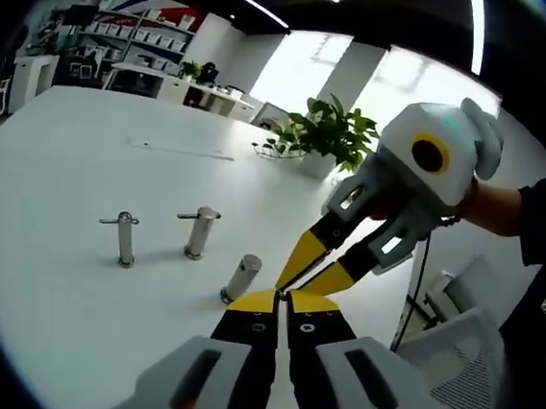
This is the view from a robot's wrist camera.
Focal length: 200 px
estimated 3D distance, the point at (x=318, y=80) to the point at (x=161, y=46)	3.78m
lens-to-point at (x=248, y=273) distance	0.18m
the point at (x=299, y=49) distance to camera	3.19m
viewer distance to the point at (x=161, y=46)	3.13m
measured distance the point at (x=321, y=65) to the point at (x=299, y=49)	0.84m
depth at the point at (x=318, y=80)	2.91m
